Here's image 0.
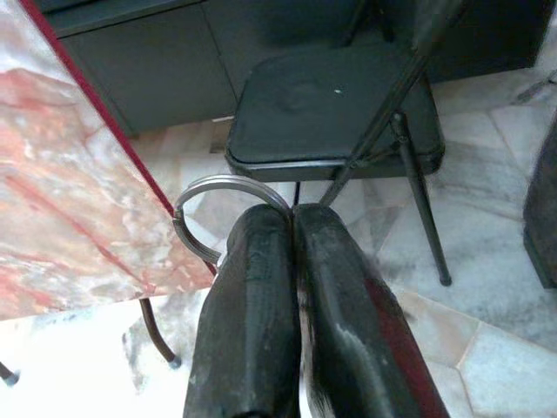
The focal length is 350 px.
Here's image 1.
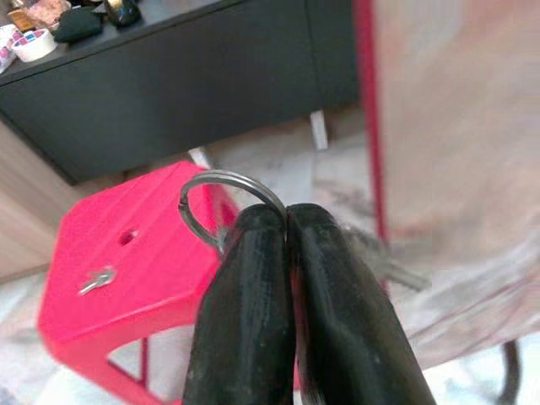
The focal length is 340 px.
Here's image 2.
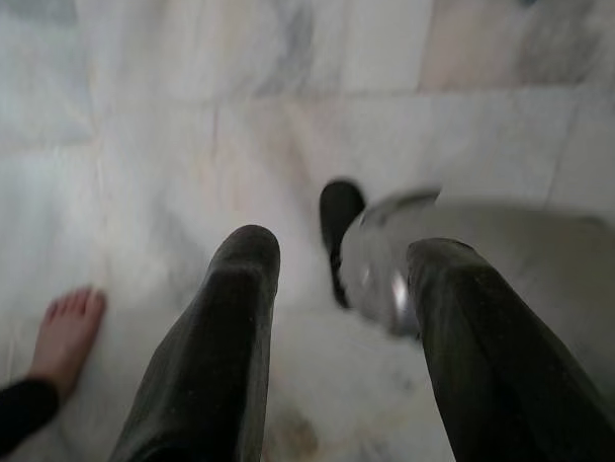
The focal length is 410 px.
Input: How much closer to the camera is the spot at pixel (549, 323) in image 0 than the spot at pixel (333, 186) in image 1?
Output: 311 mm
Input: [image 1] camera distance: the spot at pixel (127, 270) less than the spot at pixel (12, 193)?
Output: yes
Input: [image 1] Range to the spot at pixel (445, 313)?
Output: 316 mm
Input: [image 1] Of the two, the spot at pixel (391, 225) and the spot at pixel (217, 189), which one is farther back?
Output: the spot at pixel (217, 189)
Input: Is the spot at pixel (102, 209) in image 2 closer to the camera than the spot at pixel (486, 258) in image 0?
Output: yes
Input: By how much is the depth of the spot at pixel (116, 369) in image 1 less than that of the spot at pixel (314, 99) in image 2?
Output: 101 mm
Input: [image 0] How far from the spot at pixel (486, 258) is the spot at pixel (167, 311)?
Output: 810 mm
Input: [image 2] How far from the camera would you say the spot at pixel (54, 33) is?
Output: 615 mm
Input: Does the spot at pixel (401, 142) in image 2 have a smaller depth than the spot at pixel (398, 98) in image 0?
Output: no
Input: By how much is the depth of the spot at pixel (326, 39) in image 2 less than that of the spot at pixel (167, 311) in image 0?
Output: 353 mm
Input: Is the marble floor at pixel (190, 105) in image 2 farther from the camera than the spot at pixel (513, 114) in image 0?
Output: no
